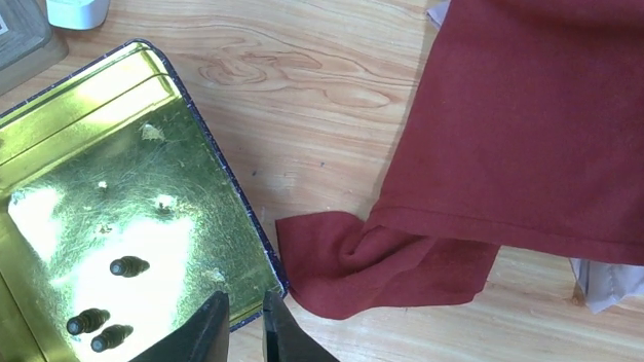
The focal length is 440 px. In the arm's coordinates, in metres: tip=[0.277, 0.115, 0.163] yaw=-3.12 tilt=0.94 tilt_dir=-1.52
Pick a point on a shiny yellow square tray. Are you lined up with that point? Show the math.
Shiny yellow square tray: pixel (89, 180)
Spot straight below the gripper: (263, 289)
Error right in the image ~ -0.117 m
Error up in the image ~ 0.074 m
Image right, in the arm's axes = (cos(yaw), sin(yaw)) = (cos(-3.12), sin(-3.12)) = (-1.000, -0.022)
Image up, in the arm's axes = (-sin(yaw), cos(yaw)) = (0.022, -1.000)
Move = error right * image right + error up * image up = -0.117 * (-1.000, -0.022) + 0.074 * (0.022, -1.000) = (0.119, -0.071) m
Goal = tip + move = (0.277, 0.115) + (0.119, -0.071) = (0.396, 0.044) m
Length of the move = sqrt(0.119**2 + (-0.071)**2) = 0.139 m
Lined up (within 0.02 m)? 0.139 >= 0.02, so no
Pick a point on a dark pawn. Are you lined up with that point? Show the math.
Dark pawn: pixel (108, 339)
Spot straight below the gripper: (263, 289)
Error right in the image ~ -0.096 m
Error up in the image ~ -0.031 m
Image right, in the arm's axes = (cos(yaw), sin(yaw)) = (cos(-3.12), sin(-3.12)) = (-1.000, -0.022)
Image up, in the arm's axes = (-sin(yaw), cos(yaw)) = (0.022, -1.000)
Move = error right * image right + error up * image up = -0.096 * (-1.000, -0.022) + (-0.031) * (0.022, -1.000) = (0.095, 0.033) m
Goal = tip + move = (0.277, 0.115) + (0.095, 0.033) = (0.372, 0.148) m
Length of the move = sqrt(0.095**2 + 0.033**2) = 0.101 m
Lined up (within 0.02 m)? 0.101 >= 0.02, so no
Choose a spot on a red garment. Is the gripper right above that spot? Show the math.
Red garment: pixel (546, 164)
Spot straight below the gripper: (263, 289)
Error right in the image ~ 0.147 m
Error up in the image ~ 0.067 m
Image right, in the arm's axes = (cos(yaw), sin(yaw)) = (cos(-3.12), sin(-3.12)) = (-1.000, -0.022)
Image up, in the arm's axes = (-sin(yaw), cos(yaw)) = (0.022, -1.000)
Move = error right * image right + error up * image up = 0.147 * (-1.000, -0.022) + 0.067 * (0.022, -1.000) = (-0.146, -0.070) m
Goal = tip + move = (0.277, 0.115) + (-0.146, -0.070) = (0.131, 0.045) m
Length of the move = sqrt((-0.146)**2 + (-0.070)**2) = 0.162 m
Lined up (within 0.02 m)? 0.162 >= 0.02, so no
